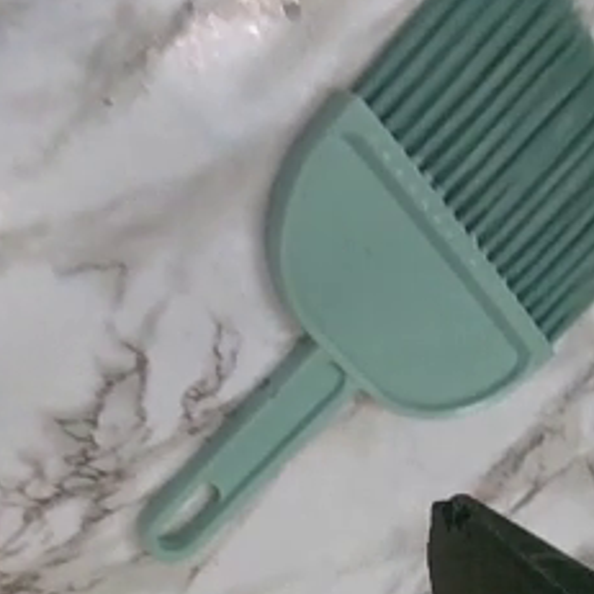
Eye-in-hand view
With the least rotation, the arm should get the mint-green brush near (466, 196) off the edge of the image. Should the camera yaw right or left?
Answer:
Left
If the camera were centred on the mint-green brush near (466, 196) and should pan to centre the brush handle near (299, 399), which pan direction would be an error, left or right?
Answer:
Right
